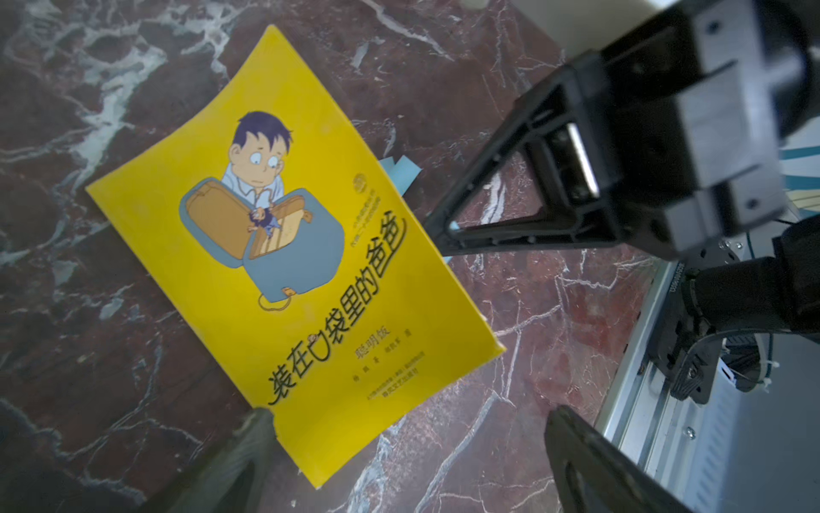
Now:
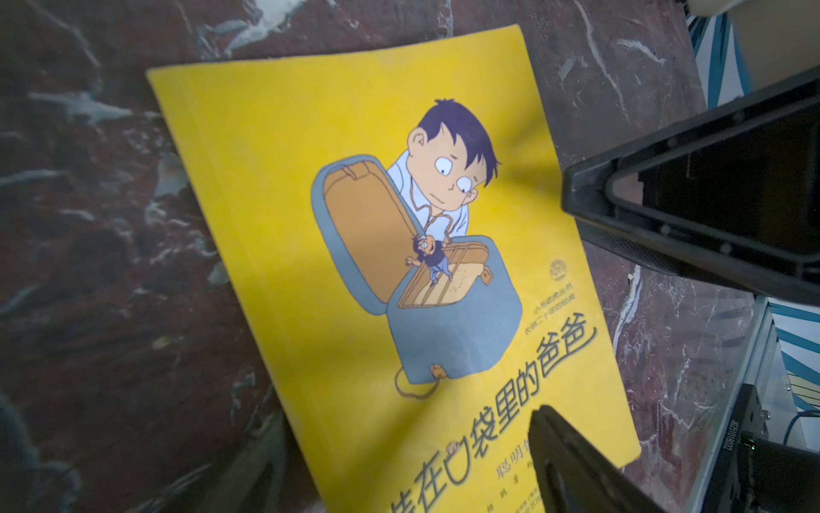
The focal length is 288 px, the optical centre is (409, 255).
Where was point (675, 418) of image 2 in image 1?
[585, 284]
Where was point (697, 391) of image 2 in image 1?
[617, 252]
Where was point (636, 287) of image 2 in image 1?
[498, 192]
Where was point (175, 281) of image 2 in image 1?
[81, 325]
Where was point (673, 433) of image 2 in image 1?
[585, 298]
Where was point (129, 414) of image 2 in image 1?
[76, 398]
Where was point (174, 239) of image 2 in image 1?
[73, 304]
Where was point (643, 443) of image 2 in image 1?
[542, 316]
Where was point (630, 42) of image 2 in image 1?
out of view
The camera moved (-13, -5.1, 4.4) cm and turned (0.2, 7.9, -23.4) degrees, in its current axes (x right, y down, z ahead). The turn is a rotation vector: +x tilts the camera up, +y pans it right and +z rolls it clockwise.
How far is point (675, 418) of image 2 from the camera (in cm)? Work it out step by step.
In image 1: (585, 284)
Lens distortion: small, but non-square pixels can throw off triangulation
Estimated depth ≈ 25.7 cm
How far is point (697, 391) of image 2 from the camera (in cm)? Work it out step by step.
In image 1: (617, 252)
Lens distortion: small, but non-square pixels can throw off triangulation
Estimated depth ≈ 29.0 cm
